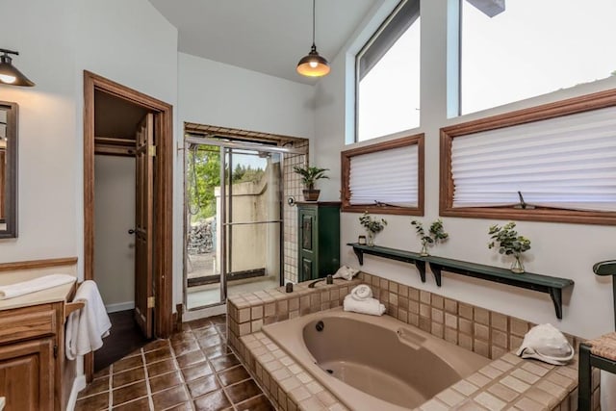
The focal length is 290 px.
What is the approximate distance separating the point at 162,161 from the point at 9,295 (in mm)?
1511

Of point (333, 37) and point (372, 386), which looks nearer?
point (372, 386)

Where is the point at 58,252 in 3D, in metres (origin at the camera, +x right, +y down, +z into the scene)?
(-1.68, 0.32, 1.92)

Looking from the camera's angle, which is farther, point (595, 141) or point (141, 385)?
point (141, 385)

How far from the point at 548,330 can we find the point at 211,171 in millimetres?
3253

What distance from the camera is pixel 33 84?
1.71 metres

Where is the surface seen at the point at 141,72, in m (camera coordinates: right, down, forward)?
(-1.42, -1.13, 2.43)

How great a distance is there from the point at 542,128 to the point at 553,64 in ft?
1.40

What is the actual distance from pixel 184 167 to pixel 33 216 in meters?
1.37

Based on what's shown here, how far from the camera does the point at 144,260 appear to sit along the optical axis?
2850 millimetres

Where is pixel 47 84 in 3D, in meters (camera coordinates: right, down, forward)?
(-1.71, -0.80, 1.87)

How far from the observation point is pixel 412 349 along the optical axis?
2.17 metres

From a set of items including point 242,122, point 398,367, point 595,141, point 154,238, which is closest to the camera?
point 595,141

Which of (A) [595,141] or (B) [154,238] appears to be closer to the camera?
(A) [595,141]

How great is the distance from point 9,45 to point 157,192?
1.38 metres

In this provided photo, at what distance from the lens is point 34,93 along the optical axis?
6.04 feet

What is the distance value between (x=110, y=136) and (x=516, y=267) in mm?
4629

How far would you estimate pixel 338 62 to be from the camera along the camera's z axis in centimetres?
344

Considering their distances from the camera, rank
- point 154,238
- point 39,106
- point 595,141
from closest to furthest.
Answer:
point 595,141 < point 39,106 < point 154,238

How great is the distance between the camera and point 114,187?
135 inches

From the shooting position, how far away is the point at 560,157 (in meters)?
1.70

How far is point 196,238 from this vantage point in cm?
332

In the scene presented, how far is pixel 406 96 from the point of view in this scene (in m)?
2.76
